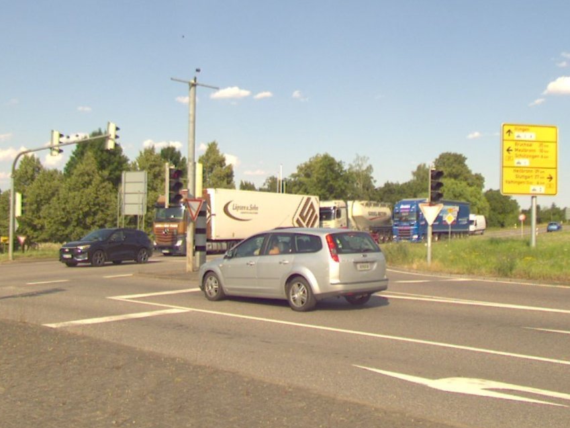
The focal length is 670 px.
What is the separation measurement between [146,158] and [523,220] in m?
37.4

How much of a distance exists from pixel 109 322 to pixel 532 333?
6567 millimetres

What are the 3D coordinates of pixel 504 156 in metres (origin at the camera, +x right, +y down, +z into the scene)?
(7.82, -1.99, 24.02)

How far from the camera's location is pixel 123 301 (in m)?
14.6

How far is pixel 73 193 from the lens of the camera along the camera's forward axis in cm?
5936

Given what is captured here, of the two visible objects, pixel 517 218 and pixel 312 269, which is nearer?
pixel 312 269

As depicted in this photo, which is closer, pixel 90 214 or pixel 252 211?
pixel 252 211

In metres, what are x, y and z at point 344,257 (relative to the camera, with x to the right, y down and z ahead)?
(1.04, 0.74, 11.74)

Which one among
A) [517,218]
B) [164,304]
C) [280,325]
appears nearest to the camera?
[280,325]

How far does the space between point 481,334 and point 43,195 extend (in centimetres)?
5959

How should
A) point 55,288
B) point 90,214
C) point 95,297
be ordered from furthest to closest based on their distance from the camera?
point 90,214
point 55,288
point 95,297

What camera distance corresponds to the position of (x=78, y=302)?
14508 mm

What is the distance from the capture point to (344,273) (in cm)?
1169

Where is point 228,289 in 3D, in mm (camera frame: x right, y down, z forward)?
(-1149, 1471, 13528)

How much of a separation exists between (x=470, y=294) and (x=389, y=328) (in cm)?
570

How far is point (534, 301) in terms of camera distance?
13.9 metres

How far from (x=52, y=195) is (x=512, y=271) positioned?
53247 mm

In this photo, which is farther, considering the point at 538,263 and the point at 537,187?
the point at 537,187

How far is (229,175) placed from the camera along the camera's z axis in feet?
201

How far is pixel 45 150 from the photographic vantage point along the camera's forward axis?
32043 mm

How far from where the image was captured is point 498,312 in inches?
471

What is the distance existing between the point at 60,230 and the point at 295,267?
51266 millimetres

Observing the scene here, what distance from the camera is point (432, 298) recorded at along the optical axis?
14.4 metres
